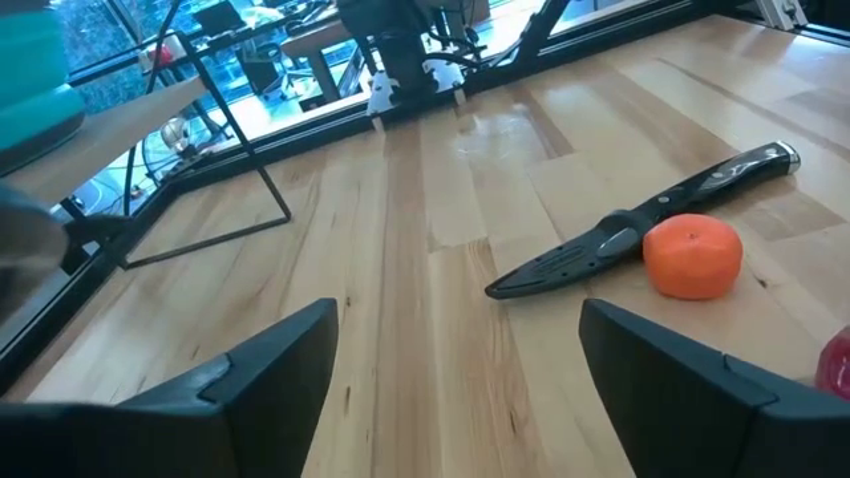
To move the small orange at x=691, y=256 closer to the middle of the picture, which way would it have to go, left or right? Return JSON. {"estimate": "left"}
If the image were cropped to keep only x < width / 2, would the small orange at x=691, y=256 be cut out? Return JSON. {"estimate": "yes"}
